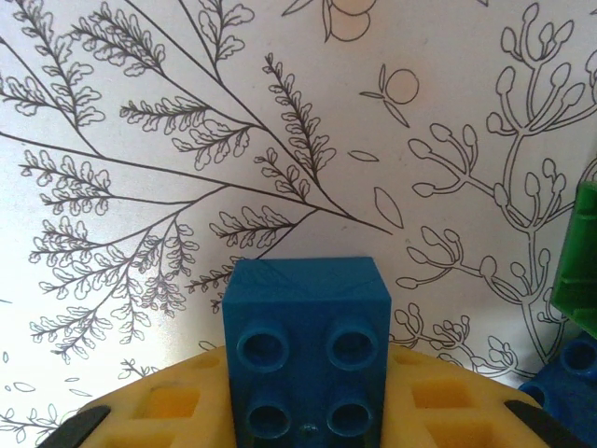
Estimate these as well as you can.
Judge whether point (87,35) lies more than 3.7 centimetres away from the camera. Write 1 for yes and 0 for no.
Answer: 1
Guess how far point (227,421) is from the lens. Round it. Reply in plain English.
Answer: From the lens, point (227,421) is about 6 centimetres away.
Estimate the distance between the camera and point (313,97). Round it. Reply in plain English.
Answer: From where the picture was taken, point (313,97) is about 7 centimetres away.
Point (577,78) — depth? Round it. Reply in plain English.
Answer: From the lens, point (577,78) is about 7 centimetres away.
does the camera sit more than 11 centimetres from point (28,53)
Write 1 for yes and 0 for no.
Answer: 0
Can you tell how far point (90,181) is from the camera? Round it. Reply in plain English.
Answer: Point (90,181) has a depth from the camera of 8 centimetres.
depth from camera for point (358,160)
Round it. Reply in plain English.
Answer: Measured from the camera, point (358,160) is 8 centimetres away.
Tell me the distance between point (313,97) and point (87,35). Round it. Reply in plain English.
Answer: Straight-line distance, point (313,97) to point (87,35): 5 centimetres.
